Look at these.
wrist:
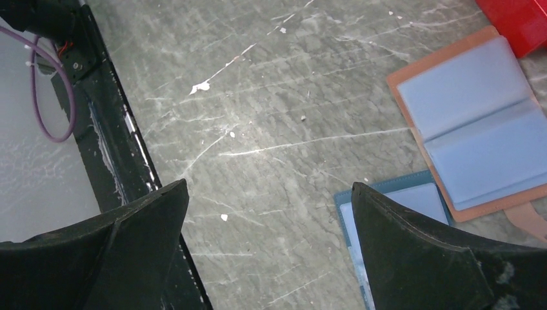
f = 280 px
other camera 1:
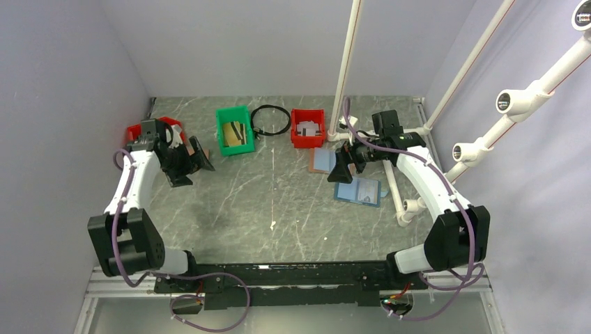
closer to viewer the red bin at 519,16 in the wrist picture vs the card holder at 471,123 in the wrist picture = red bin
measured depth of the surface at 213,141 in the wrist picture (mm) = 371
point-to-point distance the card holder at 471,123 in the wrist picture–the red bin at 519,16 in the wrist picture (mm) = 90
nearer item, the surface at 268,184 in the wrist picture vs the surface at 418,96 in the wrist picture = surface at 418,96 in the wrist picture
